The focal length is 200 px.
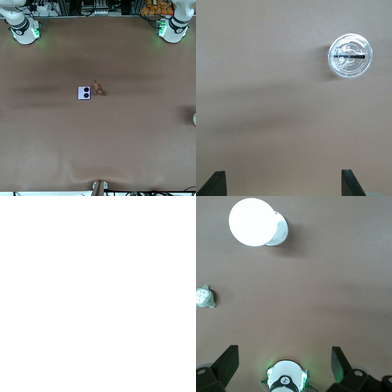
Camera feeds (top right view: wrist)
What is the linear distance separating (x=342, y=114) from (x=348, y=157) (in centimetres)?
14.8

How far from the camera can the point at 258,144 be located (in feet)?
2.082

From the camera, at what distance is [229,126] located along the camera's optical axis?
62.5cm

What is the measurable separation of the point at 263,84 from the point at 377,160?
17.34 inches

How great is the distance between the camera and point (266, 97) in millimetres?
600

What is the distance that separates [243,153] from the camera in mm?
643

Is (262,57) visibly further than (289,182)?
No

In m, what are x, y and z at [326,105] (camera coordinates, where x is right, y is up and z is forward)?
(0.101, -0.022, 0.598)

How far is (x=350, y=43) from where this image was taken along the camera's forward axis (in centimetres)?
43.1

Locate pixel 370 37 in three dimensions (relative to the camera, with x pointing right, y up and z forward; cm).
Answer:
(21.6, 17.0, 55.2)

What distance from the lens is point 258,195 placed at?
67.5cm

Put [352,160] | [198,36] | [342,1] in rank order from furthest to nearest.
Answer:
[352,160] → [198,36] → [342,1]

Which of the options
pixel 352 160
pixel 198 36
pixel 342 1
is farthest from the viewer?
pixel 352 160

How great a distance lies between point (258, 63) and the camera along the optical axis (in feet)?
1.900

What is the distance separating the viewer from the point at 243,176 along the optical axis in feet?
2.170

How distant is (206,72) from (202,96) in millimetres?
75

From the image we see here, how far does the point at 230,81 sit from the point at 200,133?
0.201 m

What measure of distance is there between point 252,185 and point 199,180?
0.607 ft

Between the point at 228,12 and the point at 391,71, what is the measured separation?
0.498 meters

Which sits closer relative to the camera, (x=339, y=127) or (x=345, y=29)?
(x=345, y=29)

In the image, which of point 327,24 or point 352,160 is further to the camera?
point 352,160

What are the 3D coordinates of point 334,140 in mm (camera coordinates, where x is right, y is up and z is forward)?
(129, -136, 622)

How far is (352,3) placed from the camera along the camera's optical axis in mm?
535
